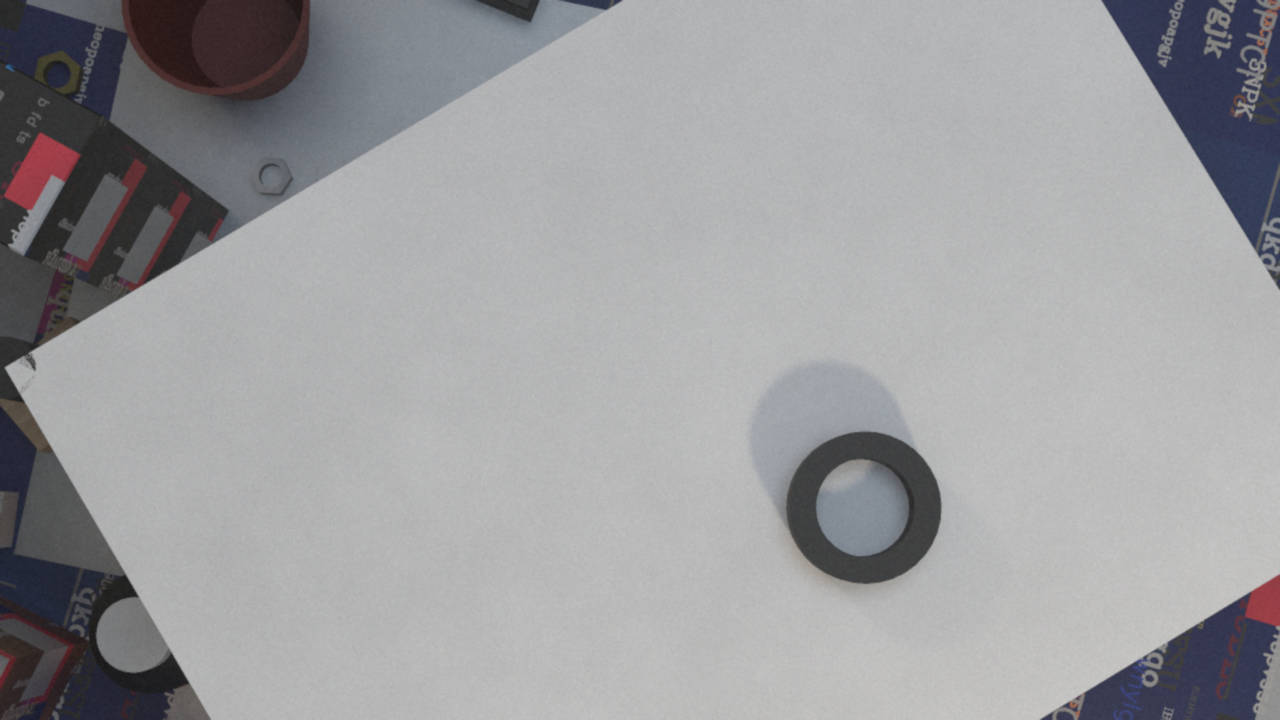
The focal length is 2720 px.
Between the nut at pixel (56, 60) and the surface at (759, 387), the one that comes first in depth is the surface at (759, 387).
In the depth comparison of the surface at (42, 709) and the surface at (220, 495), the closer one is the surface at (220, 495).
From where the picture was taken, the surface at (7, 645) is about 43.1 inches away.
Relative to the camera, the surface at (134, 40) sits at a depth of 45.0 inches.
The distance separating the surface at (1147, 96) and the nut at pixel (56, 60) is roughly 21.2 inches.
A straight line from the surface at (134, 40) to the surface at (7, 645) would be 10.1 inches long.
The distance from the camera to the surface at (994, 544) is 35.4 inches.
